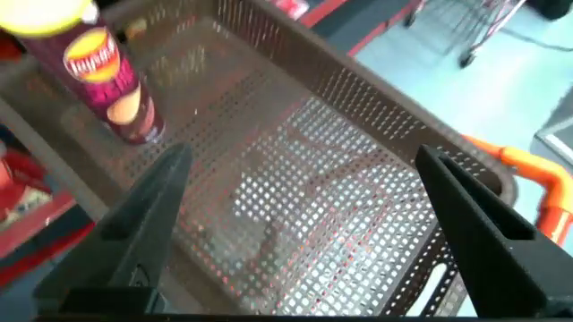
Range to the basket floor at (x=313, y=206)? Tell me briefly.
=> About 0.400 metres from the camera.
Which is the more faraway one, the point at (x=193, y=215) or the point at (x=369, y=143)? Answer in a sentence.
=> That's the point at (x=369, y=143).
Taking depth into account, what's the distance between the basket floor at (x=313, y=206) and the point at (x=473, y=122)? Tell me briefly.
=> roughly 1.288 metres
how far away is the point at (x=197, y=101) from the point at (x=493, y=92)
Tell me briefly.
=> Close to 1.557 metres.
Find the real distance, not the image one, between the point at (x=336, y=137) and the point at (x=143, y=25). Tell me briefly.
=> 0.327 metres or so.
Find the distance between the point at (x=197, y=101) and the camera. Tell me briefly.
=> Maybe 0.436 metres.
